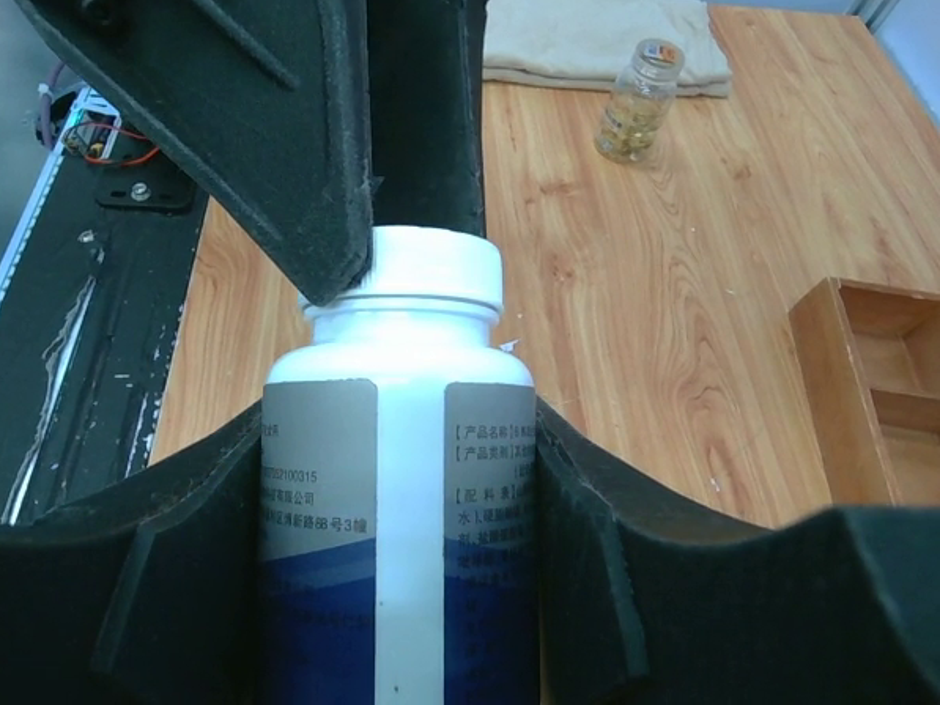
Is the small white-capped bottle at x=399, y=578 inside 100mm of the manipulator's finger tips?
Yes
distance from fingertips to the cap at x=424, y=263, in mm?
58mm
